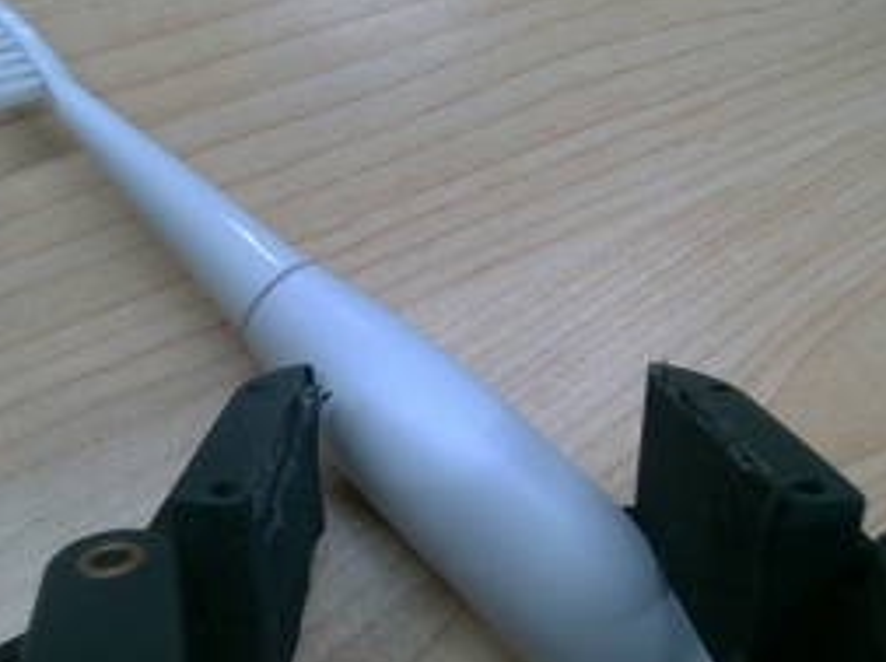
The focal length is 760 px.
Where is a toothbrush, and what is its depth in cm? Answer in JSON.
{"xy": [523, 534], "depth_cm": 8.9}
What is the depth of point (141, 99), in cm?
14.6
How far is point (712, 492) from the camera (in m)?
0.08
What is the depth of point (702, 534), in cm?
8.1
